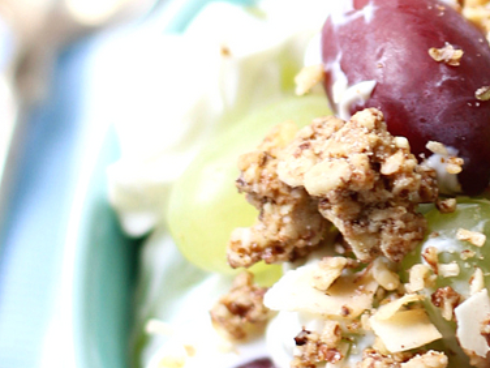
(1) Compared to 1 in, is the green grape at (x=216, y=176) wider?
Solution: No.
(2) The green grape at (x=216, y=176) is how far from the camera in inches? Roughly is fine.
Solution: 9 in.
